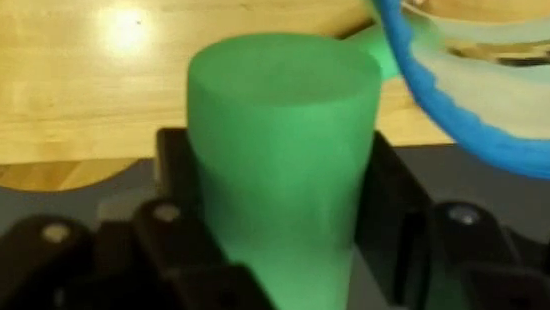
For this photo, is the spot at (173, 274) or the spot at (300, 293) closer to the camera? the spot at (173, 274)
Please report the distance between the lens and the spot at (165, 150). 6.0 inches
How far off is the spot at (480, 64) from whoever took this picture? 10.2 inches
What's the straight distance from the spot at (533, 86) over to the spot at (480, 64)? 0.7 inches
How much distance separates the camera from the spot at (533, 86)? 10.1 inches
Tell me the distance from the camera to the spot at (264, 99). 5.4 inches
